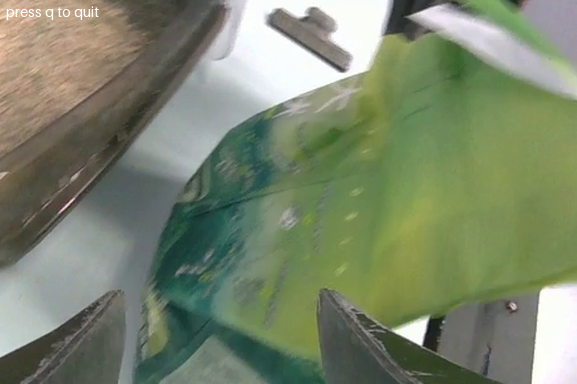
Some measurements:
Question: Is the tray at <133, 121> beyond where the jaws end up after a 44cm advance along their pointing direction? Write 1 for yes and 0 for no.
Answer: 0

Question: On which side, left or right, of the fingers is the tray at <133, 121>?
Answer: Left

